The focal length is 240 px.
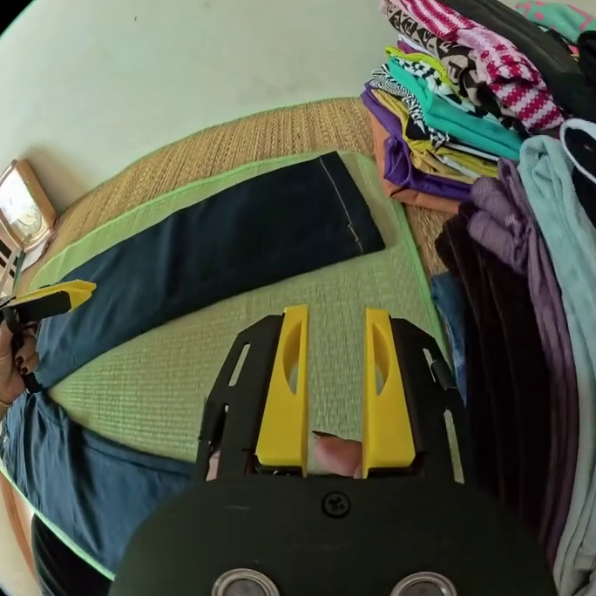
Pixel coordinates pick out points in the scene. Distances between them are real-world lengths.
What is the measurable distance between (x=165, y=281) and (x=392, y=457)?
372mm

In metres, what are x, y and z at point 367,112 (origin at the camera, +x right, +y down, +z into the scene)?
(0.133, -0.408, 0.438)

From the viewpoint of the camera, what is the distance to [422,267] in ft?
0.836

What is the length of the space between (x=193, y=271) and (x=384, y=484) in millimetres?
348

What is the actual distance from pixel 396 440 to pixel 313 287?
0.236 metres

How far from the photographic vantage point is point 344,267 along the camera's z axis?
287 mm

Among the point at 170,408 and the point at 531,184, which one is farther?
the point at 170,408

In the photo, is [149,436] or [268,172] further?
[268,172]

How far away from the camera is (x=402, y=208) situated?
11.72 inches

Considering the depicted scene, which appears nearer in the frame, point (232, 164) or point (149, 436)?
point (149, 436)

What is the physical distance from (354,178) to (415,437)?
0.368m

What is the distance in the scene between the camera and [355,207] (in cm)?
31.3

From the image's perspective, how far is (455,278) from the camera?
0.601ft

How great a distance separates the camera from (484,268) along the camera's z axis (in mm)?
134

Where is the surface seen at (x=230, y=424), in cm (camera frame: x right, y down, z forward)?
(-2.2, 3.7, 6.7)

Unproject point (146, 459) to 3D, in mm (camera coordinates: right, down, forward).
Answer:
(-193, 188, 231)

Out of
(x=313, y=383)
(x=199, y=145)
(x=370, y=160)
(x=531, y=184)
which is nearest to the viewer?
(x=531, y=184)

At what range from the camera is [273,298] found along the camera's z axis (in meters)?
0.295

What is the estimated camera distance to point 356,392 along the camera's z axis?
0.224 metres

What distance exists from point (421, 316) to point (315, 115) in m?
0.507

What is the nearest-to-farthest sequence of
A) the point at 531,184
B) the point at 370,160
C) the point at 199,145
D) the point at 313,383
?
the point at 531,184
the point at 313,383
the point at 370,160
the point at 199,145

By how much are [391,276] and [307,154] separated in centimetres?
29.0

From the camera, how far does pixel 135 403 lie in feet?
0.906
